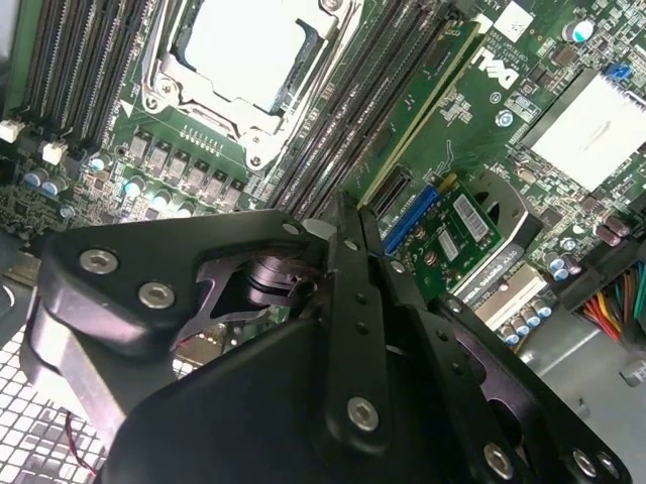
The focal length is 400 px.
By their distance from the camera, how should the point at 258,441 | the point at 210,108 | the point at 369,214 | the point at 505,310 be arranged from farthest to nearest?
the point at 505,310 → the point at 210,108 → the point at 369,214 → the point at 258,441

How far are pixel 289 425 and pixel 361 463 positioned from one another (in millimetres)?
13

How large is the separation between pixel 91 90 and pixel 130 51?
0.028 metres

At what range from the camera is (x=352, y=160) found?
0.667 ft

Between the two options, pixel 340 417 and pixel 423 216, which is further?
pixel 423 216

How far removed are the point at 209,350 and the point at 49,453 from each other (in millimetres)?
247

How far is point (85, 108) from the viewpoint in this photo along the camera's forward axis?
0.191 meters

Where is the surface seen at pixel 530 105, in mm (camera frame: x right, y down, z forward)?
(100, -64, 189)

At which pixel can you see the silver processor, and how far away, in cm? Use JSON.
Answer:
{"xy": [247, 45], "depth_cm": 17.1}

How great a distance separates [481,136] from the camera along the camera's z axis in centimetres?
19.8

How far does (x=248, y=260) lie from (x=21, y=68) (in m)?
0.161

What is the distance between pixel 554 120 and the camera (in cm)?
18.4

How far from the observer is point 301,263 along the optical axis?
0.381 feet

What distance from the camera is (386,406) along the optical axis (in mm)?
68

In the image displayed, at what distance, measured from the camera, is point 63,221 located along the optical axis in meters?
0.226

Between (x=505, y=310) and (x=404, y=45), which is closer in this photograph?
(x=404, y=45)

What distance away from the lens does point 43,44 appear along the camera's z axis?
0.579 feet

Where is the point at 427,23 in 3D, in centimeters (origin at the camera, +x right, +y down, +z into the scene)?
(4.5, -9.2, 17.0)
